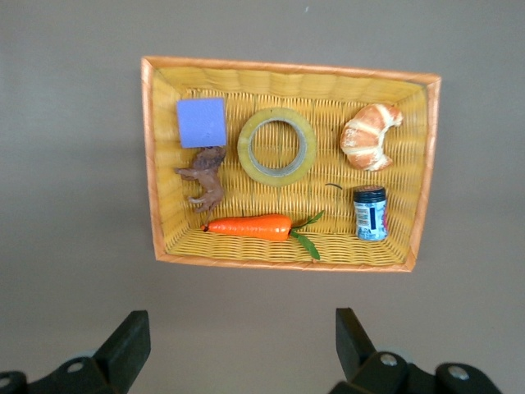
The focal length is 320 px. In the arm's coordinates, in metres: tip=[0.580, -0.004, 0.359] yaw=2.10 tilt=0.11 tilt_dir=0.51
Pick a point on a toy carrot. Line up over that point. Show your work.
Toy carrot: at (274, 226)
Where the gripper would land: (255, 185)
Offset right in the image ≈ 0.028 m
Offset up in the image ≈ -0.058 m
Image right, in the arm's axes = (cos(yaw), sin(yaw)) = (cos(2.10), sin(2.10)) = (-0.505, 0.863)
Image up, in the arm's axes = (-sin(yaw), cos(yaw)) = (-0.863, -0.505)
Move = offset right * image right + offset up * image up = 0.028 * (-0.505, 0.863) + (-0.058) * (-0.863, -0.505) = (0.036, 0.053) m
Target = tip + move = (0.580, -0.004) + (0.036, 0.053) = (0.616, 0.049) m
Length of the move = sqrt(0.036^2 + 0.053^2) = 0.064 m
Lined up before moving (within 0.02 m)? 0.064 >= 0.02, so no
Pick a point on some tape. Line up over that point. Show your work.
Tape: at (274, 176)
Where the gripper would land: (255, 185)
Offset right in the image ≈ 0.028 m
Offset up in the image ≈ 0.022 m
Image right, in the arm's axes = (cos(yaw), sin(yaw)) = (cos(2.10), sin(2.10)) = (-0.505, 0.863)
Image up, in the arm's axes = (-sin(yaw), cos(yaw)) = (-0.863, -0.505)
Move = offset right * image right + offset up * image up = 0.028 * (-0.505, 0.863) + 0.022 * (-0.863, -0.505) = (-0.033, 0.013) m
Target = tip + move = (0.580, -0.004) + (-0.033, 0.013) = (0.547, 0.009) m
Length of the move = sqrt((-0.033)^2 + 0.013^2) = 0.035 m
Lined up before moving (within 0.02 m)? 0.035 >= 0.02, so no
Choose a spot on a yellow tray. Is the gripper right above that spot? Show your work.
Yellow tray: at (326, 94)
Where the gripper would land: (255, 185)
Offset right in the image ≈ 0.107 m
Offset up in the image ≈ 0.137 m
Image right, in the arm's axes = (cos(yaw), sin(yaw)) = (cos(2.10), sin(2.10)) = (-0.505, 0.863)
Image up, in the arm's axes = (-sin(yaw), cos(yaw)) = (-0.863, -0.505)
Move = offset right * image right + offset up * image up = 0.107 * (-0.505, 0.863) + 0.137 * (-0.863, -0.505) = (-0.172, 0.023) m
Target = tip + move = (0.580, -0.004) + (-0.172, 0.023) = (0.408, 0.019) m
Length of the move = sqrt((-0.172)^2 + 0.023^2) = 0.174 m
Lined up (within 0.02 m)? 0.174 >= 0.02, so no
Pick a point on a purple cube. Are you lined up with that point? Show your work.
Purple cube: at (199, 115)
Where the gripper would land: (255, 185)
Offset right in the image ≈ -0.070 m
Offset up in the image ≈ 0.108 m
Image right, in the arm's axes = (cos(yaw), sin(yaw)) = (cos(2.10), sin(2.10)) = (-0.505, 0.863)
Image up, in the arm's axes = (-sin(yaw), cos(yaw)) = (-0.863, -0.505)
Move = offset right * image right + offset up * image up = -0.070 * (-0.505, 0.863) + 0.108 * (-0.863, -0.505) = (-0.058, -0.115) m
Target = tip + move = (0.580, -0.004) + (-0.058, -0.115) = (0.522, -0.119) m
Length of the move = sqrt((-0.058)^2 + (-0.115)^2) = 0.129 m
Lined up (within 0.02 m)? 0.129 >= 0.02, so no
